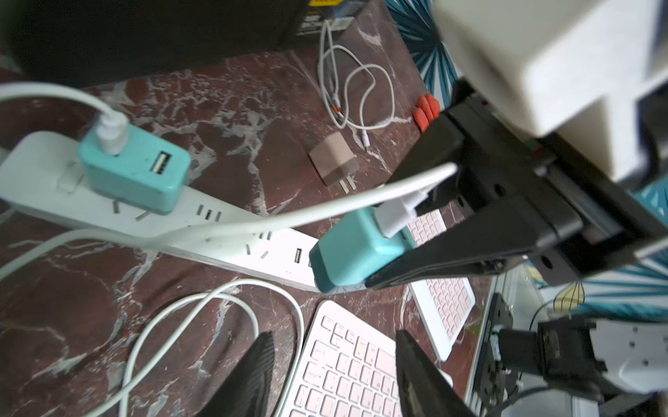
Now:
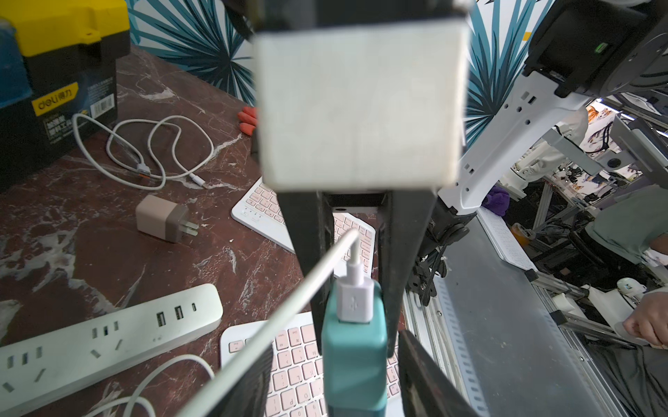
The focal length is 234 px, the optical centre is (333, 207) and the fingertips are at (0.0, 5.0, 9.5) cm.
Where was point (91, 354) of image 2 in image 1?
[245, 248]
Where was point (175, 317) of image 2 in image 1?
[306, 262]
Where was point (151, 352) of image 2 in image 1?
[273, 277]
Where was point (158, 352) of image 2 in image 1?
[276, 280]
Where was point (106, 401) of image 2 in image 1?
[227, 292]
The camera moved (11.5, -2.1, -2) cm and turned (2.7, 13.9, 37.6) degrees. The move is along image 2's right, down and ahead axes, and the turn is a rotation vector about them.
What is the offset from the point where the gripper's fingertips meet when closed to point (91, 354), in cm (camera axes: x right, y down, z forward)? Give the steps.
Match in image 1: (245, 248)
Lens distortion: small
With the camera's turn undone = (245, 248) rotated by (-2.7, -13.9, -37.6) degrees = (230, 335)
Shift in x = 230 − 91 = 139 px
Pixels from centre = 230 − 333 = -103 px
Depth = (focal length × move right − pixels from centre × move ahead) / shift = (234 × 11.5 − (-103) × (-2)) / 139 = (2691 − 206) / 139 = 2485 / 139 = 17.9 cm
Right of the camera ≈ -18.6 cm
Down from the camera ≈ 10.6 cm
Offset = (right, down, depth) − fingertips = (-18.6, 10.6, 17.9) − (0.0, 5.0, 9.5) = (-18.6, 5.6, 8.4) cm
Between the fingers? no
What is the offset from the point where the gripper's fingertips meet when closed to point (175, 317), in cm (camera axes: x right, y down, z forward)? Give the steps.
Match in image 1: (306, 262)
Lens distortion: small
With the camera's turn undone = (306, 262) rotated by (-2.7, -13.9, -37.6) degrees = (295, 299)
Shift in x = 295 − 175 = 120 px
Pixels from centre = 295 − 333 = -38 px
Depth = (focal length × move right − pixels from centre × move ahead) / shift = (234 × 11.5 − (-38) × (-2)) / 120 = (2691 − 76) / 120 = 2615 / 120 = 21.8 cm
Right of the camera ≈ -14.7 cm
Down from the camera ≈ 9.6 cm
Offset = (right, down, depth) − fingertips = (-14.7, 9.6, 21.8) − (0.0, 5.0, 9.5) = (-14.7, 4.6, 12.3) cm
Between the fingers? no
